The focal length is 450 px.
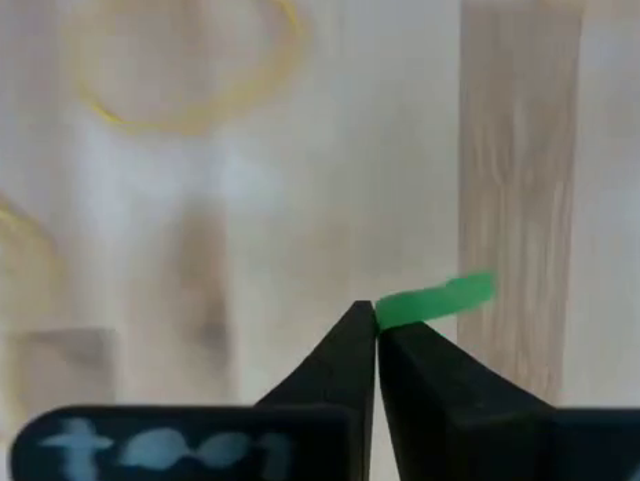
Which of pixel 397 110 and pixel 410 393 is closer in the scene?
pixel 410 393

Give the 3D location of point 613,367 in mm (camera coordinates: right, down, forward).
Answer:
(124, 54, 182)

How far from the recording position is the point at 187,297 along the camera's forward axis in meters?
0.167

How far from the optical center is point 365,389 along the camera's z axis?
0.066 m

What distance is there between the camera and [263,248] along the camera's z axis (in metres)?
0.166

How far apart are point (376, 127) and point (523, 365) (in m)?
0.114

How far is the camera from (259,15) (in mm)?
155

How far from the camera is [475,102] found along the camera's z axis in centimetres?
16.3

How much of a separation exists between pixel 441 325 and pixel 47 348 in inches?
5.85

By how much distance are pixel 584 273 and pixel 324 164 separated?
0.114 meters

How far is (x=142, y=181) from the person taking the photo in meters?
0.160

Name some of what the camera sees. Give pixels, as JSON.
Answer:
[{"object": "green rubber band", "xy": [435, 301]}]

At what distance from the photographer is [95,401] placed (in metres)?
0.171

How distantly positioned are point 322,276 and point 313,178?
3.7 centimetres

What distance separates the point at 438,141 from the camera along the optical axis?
0.538 feet

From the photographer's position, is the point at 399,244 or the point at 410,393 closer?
the point at 410,393

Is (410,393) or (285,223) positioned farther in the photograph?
(285,223)

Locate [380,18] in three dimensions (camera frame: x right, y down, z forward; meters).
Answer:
(0.022, -0.078, 0.157)
